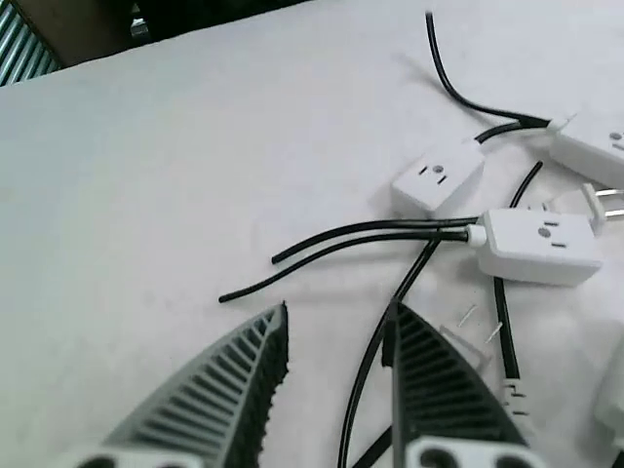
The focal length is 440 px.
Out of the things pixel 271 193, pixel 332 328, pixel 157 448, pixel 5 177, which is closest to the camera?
pixel 157 448

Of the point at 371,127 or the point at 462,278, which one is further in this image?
the point at 371,127

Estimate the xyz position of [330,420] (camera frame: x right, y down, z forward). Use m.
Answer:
(0.007, 0.086, 0.204)

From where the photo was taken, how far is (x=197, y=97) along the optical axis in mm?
389

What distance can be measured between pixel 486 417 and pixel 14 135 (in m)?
0.505

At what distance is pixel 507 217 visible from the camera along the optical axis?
0.719ft

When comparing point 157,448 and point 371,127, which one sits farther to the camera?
point 371,127

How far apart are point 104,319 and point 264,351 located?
0.211 metres

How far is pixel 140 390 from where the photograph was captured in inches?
9.45

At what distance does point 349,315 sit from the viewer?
0.761ft

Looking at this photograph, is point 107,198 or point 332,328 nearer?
point 332,328

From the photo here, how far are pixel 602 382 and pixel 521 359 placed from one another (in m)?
0.033

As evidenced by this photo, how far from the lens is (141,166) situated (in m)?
0.358

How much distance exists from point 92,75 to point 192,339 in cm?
36.2

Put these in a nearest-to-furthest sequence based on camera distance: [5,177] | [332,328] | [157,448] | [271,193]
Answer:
[157,448] < [332,328] < [271,193] < [5,177]

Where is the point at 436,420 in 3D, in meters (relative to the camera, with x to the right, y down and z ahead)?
(0.024, 0.036, 0.086)

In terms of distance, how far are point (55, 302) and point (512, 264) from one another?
0.940 feet

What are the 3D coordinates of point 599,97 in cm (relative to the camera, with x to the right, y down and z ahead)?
(17.7, -8.5, 27.4)

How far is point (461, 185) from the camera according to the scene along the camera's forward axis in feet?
0.810

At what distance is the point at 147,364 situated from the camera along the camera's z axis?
0.248m

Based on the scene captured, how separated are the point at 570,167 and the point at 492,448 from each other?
22.0 cm

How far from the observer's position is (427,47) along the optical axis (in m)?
0.344

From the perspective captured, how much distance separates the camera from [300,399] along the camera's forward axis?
0.214 metres
